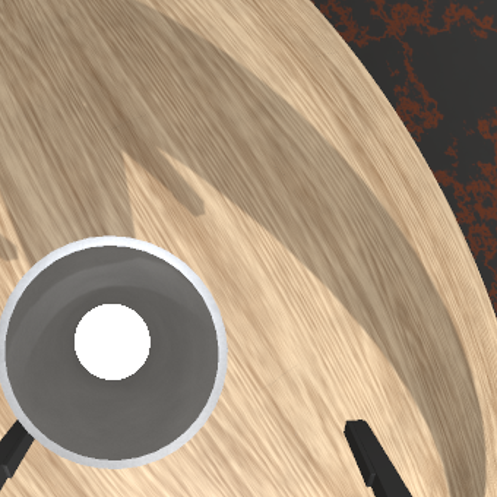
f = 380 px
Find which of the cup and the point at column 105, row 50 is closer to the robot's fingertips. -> The cup
